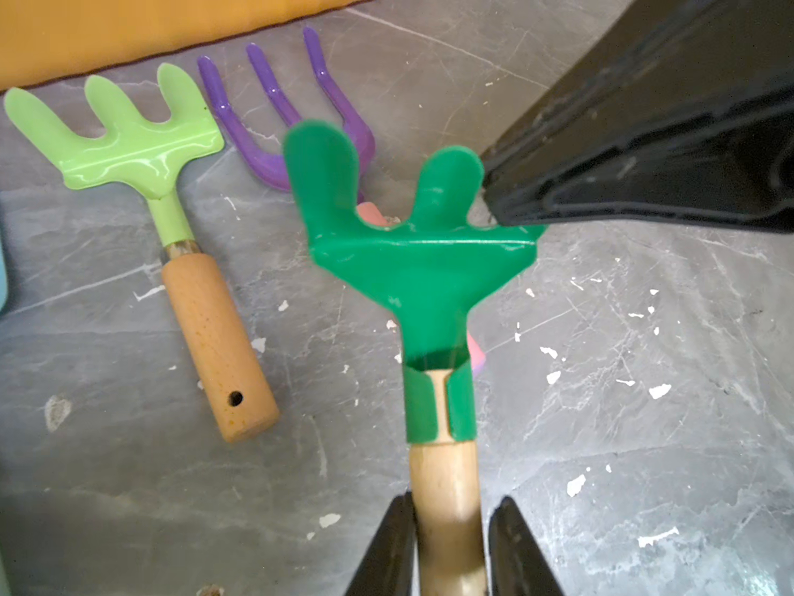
Image vertical correction to aim the gripper at the lime rake at column 142, row 151	up
the lime rake at column 142, row 151 lateral side relative to the gripper	left
tool tip to the lime rake at column 142, row 151 along axis (cm)	13.2
